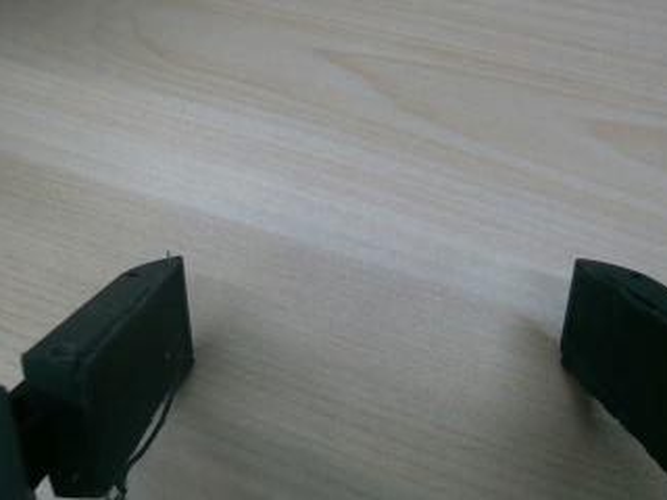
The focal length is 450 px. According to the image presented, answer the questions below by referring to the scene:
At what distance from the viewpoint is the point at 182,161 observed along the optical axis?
0.127 metres

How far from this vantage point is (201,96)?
0.140 m

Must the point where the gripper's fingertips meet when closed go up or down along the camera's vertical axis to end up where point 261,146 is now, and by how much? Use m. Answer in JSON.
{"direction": "up", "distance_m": 0.036}

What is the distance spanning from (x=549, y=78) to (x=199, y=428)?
142 millimetres

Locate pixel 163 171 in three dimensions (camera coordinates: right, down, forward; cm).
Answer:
(-4.7, -2.2, 12.6)

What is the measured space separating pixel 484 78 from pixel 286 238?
0.277 feet

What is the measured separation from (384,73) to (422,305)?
0.260ft

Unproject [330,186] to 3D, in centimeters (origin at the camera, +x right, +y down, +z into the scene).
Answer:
(-0.1, -1.7, 12.3)

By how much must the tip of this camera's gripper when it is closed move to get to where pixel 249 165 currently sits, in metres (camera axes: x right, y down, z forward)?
(-0.033, -0.030, 0.014)

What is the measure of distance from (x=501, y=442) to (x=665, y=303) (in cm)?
4.3

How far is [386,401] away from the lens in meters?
0.096

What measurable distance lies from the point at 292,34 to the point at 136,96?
0.183ft

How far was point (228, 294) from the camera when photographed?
108 mm

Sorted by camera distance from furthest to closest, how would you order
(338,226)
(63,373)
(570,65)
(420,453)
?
(570,65)
(338,226)
(420,453)
(63,373)

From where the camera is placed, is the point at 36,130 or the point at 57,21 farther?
the point at 57,21

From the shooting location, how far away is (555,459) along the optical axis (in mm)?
90

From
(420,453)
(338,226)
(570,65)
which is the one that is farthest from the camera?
(570,65)

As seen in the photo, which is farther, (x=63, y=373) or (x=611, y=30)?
(x=611, y=30)

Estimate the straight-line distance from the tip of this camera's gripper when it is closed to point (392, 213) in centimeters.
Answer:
1.8

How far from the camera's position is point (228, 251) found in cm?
11.4

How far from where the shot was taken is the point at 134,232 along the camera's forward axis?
4.57 inches

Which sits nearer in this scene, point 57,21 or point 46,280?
point 46,280

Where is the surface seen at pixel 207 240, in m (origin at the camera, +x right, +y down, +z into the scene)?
(-0.032, -0.002, 0.115)

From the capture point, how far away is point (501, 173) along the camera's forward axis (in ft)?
0.409

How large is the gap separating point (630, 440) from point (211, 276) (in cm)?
9.8

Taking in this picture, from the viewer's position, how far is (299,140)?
0.429ft

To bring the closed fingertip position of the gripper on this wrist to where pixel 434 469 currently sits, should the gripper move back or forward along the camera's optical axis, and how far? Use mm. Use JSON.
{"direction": "back", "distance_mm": 23}
